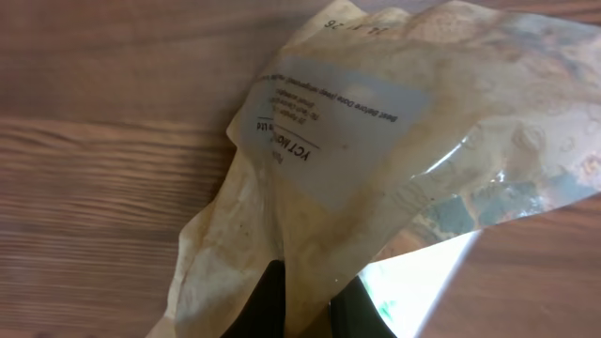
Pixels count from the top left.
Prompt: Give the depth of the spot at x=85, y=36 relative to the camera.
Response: 17.5 centimeters

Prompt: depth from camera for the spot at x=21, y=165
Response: 19.7 centimeters

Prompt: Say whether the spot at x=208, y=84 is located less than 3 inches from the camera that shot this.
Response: No

